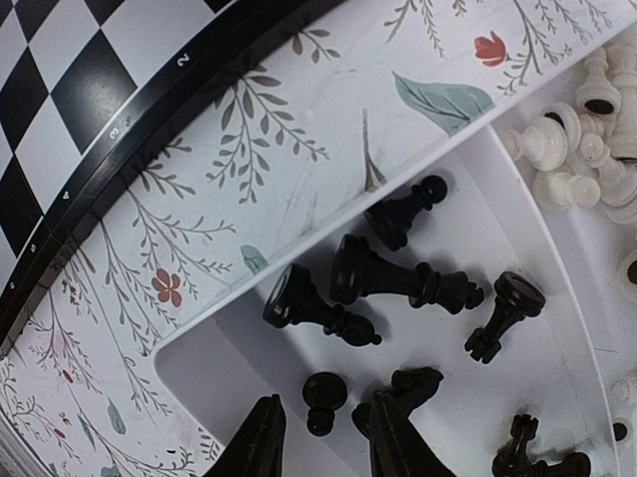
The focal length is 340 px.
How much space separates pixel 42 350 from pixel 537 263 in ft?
0.757

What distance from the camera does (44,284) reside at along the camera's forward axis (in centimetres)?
11.6

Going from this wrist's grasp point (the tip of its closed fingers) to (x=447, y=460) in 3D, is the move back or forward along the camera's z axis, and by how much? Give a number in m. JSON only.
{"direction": "forward", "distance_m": 0.022}

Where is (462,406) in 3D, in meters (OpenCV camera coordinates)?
(0.053, 0.064, 0.109)

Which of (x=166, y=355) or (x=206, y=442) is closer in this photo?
(x=166, y=355)

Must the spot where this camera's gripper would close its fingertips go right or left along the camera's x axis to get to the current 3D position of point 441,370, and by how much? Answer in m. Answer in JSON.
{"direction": "right", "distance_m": 0.041}

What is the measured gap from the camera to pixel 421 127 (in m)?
0.094

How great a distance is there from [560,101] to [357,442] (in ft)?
0.467

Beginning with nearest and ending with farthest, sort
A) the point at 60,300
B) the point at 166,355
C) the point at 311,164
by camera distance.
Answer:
the point at 166,355 → the point at 311,164 → the point at 60,300

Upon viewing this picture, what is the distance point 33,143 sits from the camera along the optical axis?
93 mm

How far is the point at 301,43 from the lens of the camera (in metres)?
0.093

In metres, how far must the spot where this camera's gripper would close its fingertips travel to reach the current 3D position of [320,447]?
0.038

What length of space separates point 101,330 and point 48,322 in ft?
0.136

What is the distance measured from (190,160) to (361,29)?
69mm

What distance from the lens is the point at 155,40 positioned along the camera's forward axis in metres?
0.081

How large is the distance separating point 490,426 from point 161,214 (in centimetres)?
14.9

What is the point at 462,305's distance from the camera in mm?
92

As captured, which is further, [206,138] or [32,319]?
[32,319]

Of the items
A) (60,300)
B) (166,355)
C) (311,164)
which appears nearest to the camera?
(166,355)

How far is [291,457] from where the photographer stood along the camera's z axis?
101 millimetres

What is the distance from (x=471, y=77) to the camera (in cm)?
8.9

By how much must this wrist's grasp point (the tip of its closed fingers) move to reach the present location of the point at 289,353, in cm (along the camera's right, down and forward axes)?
(-1.2, -1.2, 1.8)

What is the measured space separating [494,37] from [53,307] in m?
0.213

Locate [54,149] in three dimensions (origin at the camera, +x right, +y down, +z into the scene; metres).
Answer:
(-0.095, -0.031, 0.093)

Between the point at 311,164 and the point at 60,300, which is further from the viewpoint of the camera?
the point at 60,300

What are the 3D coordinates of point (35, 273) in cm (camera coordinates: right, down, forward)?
(-11.9, 1.6, 10.6)

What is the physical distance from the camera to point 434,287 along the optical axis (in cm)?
9.2
